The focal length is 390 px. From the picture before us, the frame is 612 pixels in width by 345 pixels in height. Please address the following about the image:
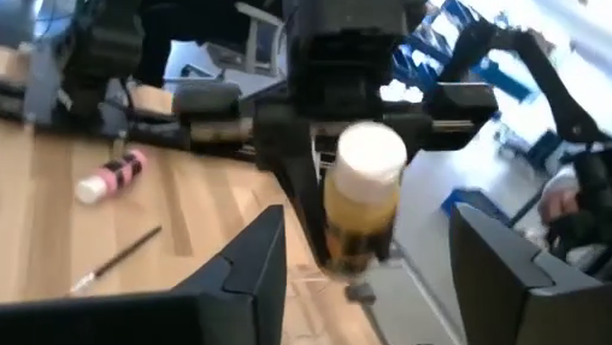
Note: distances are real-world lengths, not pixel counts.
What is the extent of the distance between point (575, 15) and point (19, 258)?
534.0 centimetres

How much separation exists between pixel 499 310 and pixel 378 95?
16.8 cm

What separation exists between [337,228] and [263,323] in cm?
10.3

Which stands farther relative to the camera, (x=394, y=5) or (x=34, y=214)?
(x=34, y=214)

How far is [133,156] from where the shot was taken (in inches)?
20.87

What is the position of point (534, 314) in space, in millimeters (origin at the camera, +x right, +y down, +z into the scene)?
(36, 22, 60)

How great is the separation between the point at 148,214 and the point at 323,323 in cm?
26.5

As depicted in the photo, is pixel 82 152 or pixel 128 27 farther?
pixel 82 152

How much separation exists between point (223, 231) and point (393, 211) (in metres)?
0.419

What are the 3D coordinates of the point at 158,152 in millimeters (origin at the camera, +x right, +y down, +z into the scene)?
(-227, -31, 615)

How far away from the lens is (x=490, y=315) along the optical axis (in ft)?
0.251

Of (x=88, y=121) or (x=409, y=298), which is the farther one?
(x=409, y=298)

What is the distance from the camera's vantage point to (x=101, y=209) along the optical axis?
48.1 centimetres

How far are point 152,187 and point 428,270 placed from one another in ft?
7.203

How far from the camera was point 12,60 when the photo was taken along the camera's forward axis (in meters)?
0.609

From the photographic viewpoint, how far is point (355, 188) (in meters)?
0.151

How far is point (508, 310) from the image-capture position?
0.226 feet

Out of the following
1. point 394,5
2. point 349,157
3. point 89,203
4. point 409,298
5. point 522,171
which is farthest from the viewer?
point 522,171

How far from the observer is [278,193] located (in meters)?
0.694

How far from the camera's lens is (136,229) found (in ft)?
1.580

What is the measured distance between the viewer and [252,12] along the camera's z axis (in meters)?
2.070

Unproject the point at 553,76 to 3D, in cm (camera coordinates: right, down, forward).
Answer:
(42.5, -16.4, 63.7)

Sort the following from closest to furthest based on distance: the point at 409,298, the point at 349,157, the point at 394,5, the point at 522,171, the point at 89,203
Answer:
the point at 349,157
the point at 394,5
the point at 89,203
the point at 409,298
the point at 522,171
